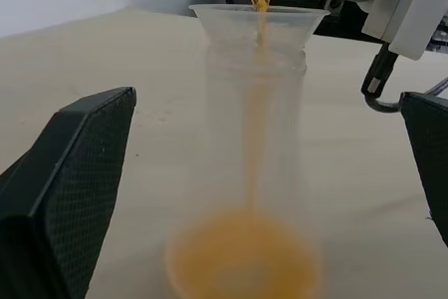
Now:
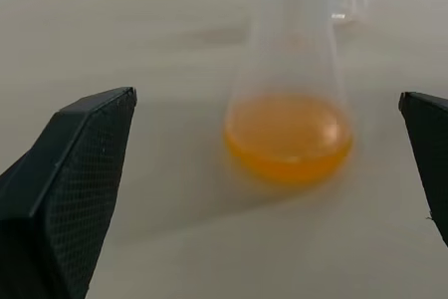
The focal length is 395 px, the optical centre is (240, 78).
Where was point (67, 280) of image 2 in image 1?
on the gripper
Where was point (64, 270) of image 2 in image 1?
on the gripper
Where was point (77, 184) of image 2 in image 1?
on the gripper
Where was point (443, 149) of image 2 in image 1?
on the gripper
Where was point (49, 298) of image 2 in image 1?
on the gripper
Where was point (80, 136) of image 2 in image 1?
on the gripper
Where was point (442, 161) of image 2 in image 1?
on the gripper
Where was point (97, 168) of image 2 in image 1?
on the gripper
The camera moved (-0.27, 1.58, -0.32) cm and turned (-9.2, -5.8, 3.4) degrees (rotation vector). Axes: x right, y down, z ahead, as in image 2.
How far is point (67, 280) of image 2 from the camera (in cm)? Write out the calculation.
In image 1: it moves with the camera, so can't triangulate
Depth: about 6.3 cm
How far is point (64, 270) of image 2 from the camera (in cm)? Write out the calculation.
In image 1: it moves with the camera, so can't triangulate
Depth: about 6.2 cm
